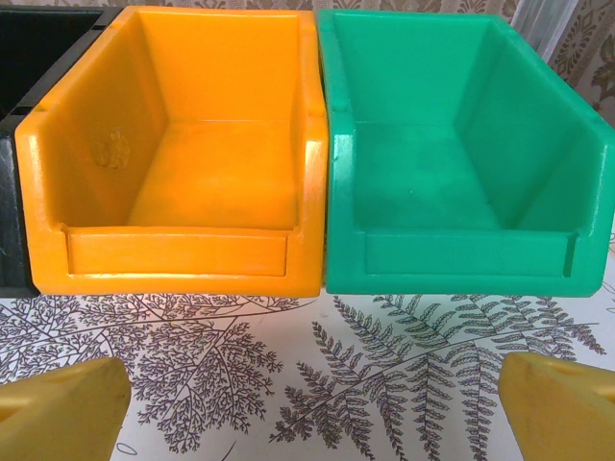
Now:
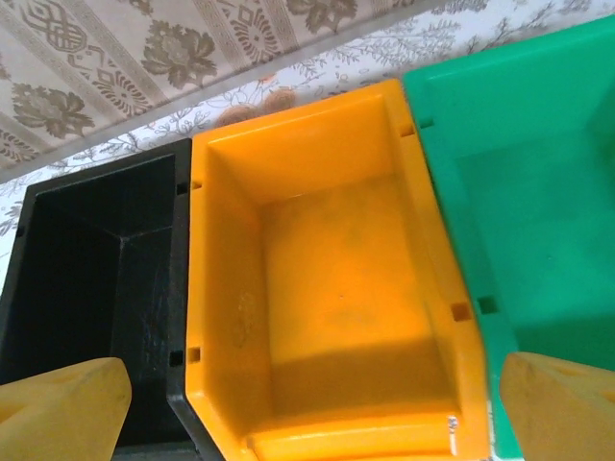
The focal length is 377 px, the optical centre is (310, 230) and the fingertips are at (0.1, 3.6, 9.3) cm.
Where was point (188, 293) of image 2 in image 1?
[64, 75]
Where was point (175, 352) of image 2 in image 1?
[22, 107]
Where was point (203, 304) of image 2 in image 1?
[74, 84]
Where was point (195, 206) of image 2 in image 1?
[103, 36]
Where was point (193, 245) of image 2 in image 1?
[87, 54]
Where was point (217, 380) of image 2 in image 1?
[56, 144]
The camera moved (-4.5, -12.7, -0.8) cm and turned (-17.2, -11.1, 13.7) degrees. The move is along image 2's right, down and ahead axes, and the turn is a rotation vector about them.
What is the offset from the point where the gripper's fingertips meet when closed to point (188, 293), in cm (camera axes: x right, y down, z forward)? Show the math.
Same point in image 1: (64, 75)
Lens distortion: small
Without the rotation = (64, 75) rotated by (17.2, 11.1, -13.7) degrees = (86, 12)
Shift in y = 12 - 293 = -281 px
Pixels from centre = 12 - 230 = -218 px
Depth = (focal length * move down - pixels from centre * move ahead) / shift = (377 * (-12.7) - (-218) * (-0.8)) / (-281) = (-4787.9 - 174.4) / (-281) = -4962.3 / (-281) = 17.7 cm
Right of the camera = (x - centre x) * depth / focal length = (188 - 310) * 17.7 / 377 = -5.7 cm
Down from the camera = (y - centre y) * depth / focal length = (293 - 230) * 17.7 / 377 = 3.0 cm
Offset = (right, down, depth) - fingertips = (-5.7, 3.0, 17.7) - (0.1, 3.6, 9.3) = (-5.8, -0.6, 8.4) cm
Between the fingers? no
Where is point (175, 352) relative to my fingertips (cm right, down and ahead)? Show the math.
Same point in image 1: (22, 107)
Lens distortion: small
Without the rotation = (22, 107) rotated by (17.2, 11.1, -13.7) degrees = (66, 60)
Shift in y = 60 - 352 = -292 px
Pixels from centre = 60 - 230 = -170 px
Depth = (focal length * move down - pixels from centre * move ahead) / shift = (377 * (-12.7) - (-170) * (-0.8)) / (-292) = (-4787.9 - 136) / (-292) = -4923.9 / (-292) = 16.9 cm
Right of the camera = (x - centre x) * depth / focal length = (175 - 310) * 16.9 / 377 = -6.1 cm
Down from the camera = (y - centre y) * depth / focal length = (352 - 230) * 16.9 / 377 = 5.5 cm
Offset = (right, down, depth) - fingertips = (-6.1, 5.5, 16.9) - (0.1, 3.6, 9.3) = (-6.2, 1.9, 7.6) cm
Between the fingers? no
